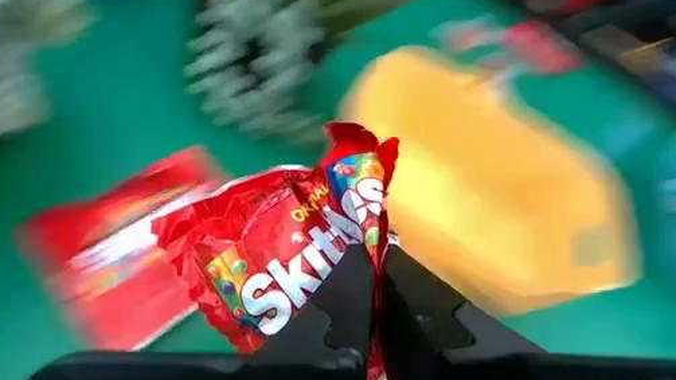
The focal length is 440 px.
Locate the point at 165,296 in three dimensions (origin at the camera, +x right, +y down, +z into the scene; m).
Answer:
(-0.069, 0.043, 0.171)

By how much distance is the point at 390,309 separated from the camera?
8.3 centimetres

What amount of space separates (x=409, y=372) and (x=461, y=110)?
224 mm

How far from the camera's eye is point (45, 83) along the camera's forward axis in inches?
8.42

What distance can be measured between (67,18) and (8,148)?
0.271 feet

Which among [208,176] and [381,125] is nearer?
[208,176]

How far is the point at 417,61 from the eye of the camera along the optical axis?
0.261 m

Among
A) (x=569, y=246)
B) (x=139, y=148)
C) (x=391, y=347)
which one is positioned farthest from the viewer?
(x=569, y=246)

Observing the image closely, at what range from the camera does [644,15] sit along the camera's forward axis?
520 millimetres

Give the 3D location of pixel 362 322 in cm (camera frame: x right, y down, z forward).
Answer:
(0.4, 2.0, 6.6)

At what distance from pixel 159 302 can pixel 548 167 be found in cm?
23.4

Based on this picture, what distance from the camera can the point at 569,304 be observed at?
28.3cm

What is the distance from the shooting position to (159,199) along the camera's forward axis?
194 mm

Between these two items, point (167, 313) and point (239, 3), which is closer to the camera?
point (167, 313)

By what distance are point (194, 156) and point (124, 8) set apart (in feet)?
0.419

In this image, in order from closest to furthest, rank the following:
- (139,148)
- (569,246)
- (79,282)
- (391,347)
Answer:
(391,347), (79,282), (139,148), (569,246)

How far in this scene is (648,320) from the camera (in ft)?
1.009

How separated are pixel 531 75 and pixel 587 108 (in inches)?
2.94

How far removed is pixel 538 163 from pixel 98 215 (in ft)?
0.808

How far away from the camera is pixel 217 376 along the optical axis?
35 mm

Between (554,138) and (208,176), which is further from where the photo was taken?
(554,138)

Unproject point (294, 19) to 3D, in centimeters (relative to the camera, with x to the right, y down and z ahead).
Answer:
(-2.2, -8.6, 21.8)

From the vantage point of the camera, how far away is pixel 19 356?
0.472ft
